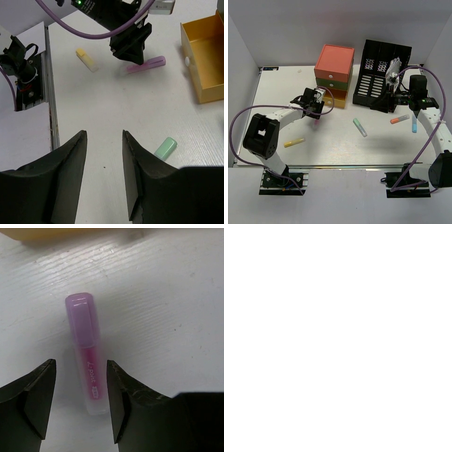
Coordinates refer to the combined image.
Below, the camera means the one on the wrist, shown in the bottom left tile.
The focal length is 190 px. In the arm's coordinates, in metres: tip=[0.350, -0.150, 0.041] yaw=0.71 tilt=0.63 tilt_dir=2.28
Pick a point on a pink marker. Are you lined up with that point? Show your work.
Pink marker: pixel (83, 336)
Going straight down, the gripper lands at: (81, 356)
Offset right in the image ≈ 0.003 m
Offset up in the image ≈ 0.019 m
Image right, in the arm's axes = (cos(yaw), sin(yaw)) = (cos(0.71), sin(0.71)) = (0.758, 0.652)
Image up, in the arm's axes = (-sin(yaw), cos(yaw)) = (-0.652, 0.758)
Move = offset right · image right + offset up · image up = 0.003 · (0.758, 0.652) + 0.019 · (-0.652, 0.758) = (-0.010, 0.016) m
Target = tip + move = (0.350, -0.150) + (-0.010, 0.016) = (0.340, -0.134) m
Length of the move = √((-0.010)² + 0.016²) = 0.019 m
Lined up (within 0.02 m)? 0.019 < 0.02, so yes
